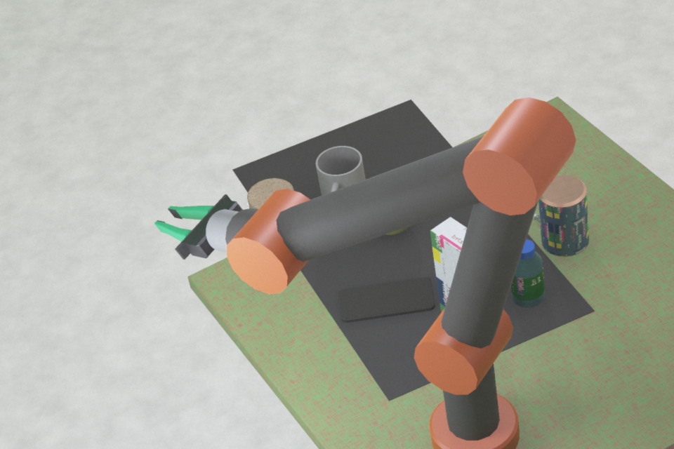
- depth check: the spot at pixel (94, 21) beyond the spot at pixel (453, 230)? Yes or no?
- yes
- depth check: the spot at pixel (150, 189) beyond the bottle seen at (529, 278)? Yes or no?
- yes
- depth check: the spot at pixel (491, 140) beyond the spot at pixel (540, 279)? Yes or no?
- no
- depth check: the spot at pixel (432, 336) beyond the can seen at (564, 217)? Yes or no?
- no
- Does the spot at pixel (408, 283) sit beyond the 6 m mark from the camera? Yes or no?
- no
